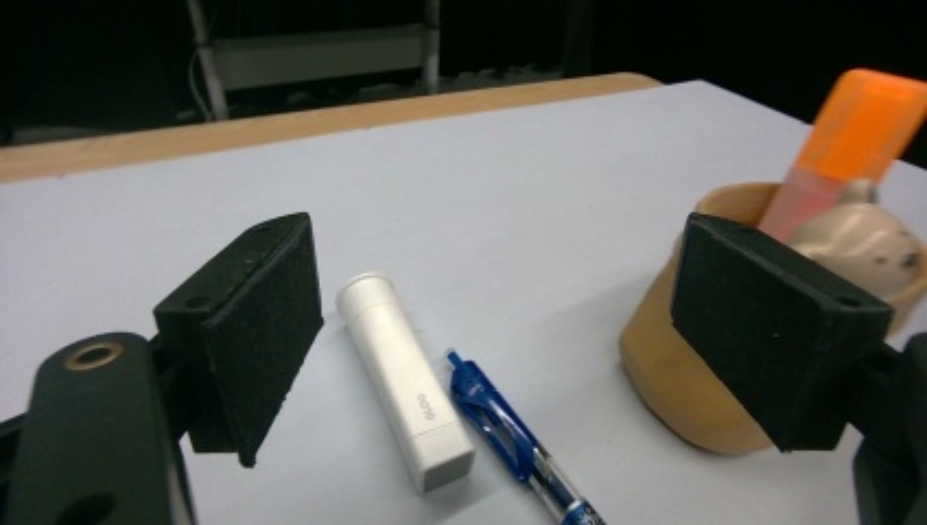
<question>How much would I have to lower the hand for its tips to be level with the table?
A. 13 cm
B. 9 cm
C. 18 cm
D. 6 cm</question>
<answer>B</answer>
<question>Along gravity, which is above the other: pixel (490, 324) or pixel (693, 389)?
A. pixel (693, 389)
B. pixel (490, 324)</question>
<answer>A</answer>
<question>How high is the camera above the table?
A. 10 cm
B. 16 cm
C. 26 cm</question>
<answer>B</answer>
